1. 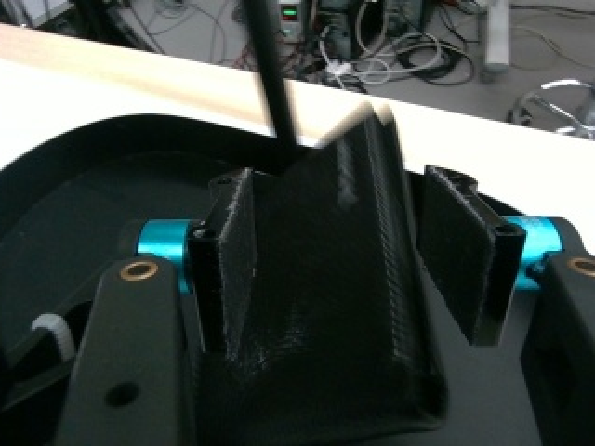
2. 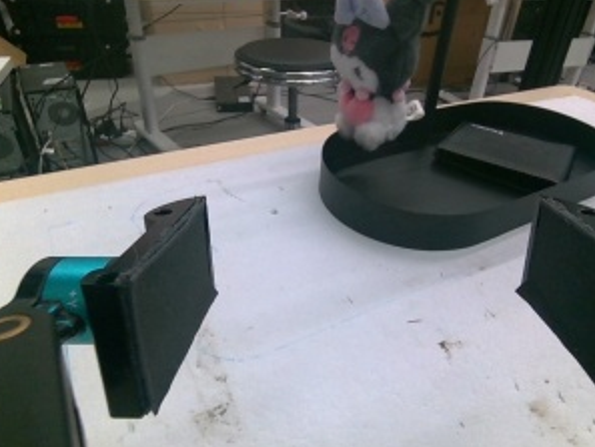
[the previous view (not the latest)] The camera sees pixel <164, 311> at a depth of 6.5 cm.
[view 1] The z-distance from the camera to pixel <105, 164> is 24.8 cm.
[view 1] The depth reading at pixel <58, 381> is 6.3 cm.
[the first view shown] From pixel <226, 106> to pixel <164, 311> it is 24.0 cm.
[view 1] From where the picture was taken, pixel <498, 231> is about 7.9 cm away.
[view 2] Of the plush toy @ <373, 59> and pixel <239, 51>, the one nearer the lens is the plush toy @ <373, 59>.
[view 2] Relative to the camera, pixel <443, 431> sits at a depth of 18.8 cm.
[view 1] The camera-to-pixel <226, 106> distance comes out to 28.3 cm.
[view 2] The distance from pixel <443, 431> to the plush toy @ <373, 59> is 24.8 cm.
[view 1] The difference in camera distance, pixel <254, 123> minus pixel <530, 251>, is 18.6 cm.
